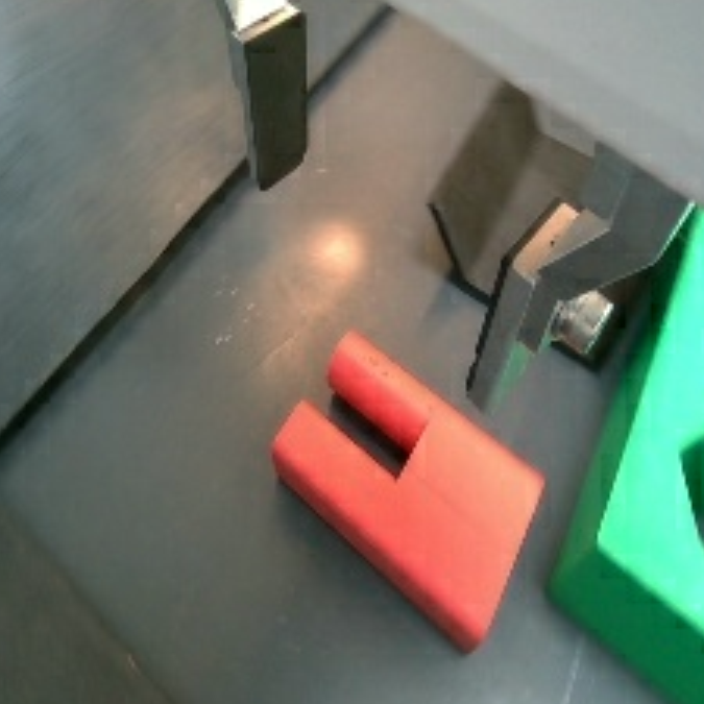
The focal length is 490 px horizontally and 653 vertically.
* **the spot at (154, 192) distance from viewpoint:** 0.27 m
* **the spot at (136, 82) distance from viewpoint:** 0.27 m
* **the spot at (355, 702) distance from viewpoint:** 0.19 m
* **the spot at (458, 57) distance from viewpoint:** 0.38 m
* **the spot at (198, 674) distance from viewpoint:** 0.19 m
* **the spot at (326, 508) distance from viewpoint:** 0.20 m
